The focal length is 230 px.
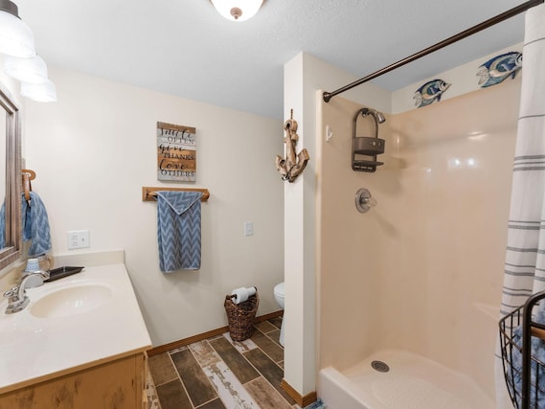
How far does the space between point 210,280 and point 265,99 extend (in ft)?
5.78

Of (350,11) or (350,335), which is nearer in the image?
(350,11)

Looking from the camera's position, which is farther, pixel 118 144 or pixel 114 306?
pixel 118 144

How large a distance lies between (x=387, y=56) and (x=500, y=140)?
2.91 ft

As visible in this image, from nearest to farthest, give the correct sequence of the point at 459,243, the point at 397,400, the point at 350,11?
1. the point at 350,11
2. the point at 397,400
3. the point at 459,243

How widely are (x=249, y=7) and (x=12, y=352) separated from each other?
1578 millimetres

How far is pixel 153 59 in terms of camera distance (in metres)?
1.49

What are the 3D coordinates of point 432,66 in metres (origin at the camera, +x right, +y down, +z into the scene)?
(1.11, -0.96, 1.66)

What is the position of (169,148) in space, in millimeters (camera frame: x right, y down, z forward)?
(-887, -473, 1925)

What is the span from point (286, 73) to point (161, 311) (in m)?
2.12

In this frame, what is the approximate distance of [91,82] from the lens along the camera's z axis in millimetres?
1633

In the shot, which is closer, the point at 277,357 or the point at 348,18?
the point at 348,18

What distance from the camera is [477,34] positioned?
1.37m

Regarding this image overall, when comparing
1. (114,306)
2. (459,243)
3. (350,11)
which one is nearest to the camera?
(114,306)

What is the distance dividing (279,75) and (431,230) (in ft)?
5.43

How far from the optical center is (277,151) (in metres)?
2.58

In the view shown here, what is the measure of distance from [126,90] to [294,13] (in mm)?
1396

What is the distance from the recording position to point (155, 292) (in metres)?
1.90

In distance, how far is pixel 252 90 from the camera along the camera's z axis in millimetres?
1935

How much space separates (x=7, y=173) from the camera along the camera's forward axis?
3.70 feet

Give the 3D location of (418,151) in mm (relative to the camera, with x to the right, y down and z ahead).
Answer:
(1149, -418, 1887)

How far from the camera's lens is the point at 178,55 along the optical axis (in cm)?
145

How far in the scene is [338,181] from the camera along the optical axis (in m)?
1.59
